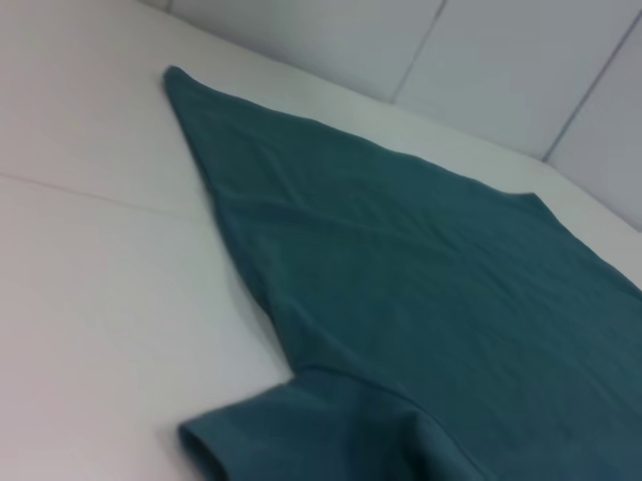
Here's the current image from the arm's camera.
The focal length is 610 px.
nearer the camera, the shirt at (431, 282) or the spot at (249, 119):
The shirt at (431, 282)
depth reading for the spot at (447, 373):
354 mm
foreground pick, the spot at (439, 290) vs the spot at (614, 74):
The spot at (439, 290)
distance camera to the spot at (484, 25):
1011 mm
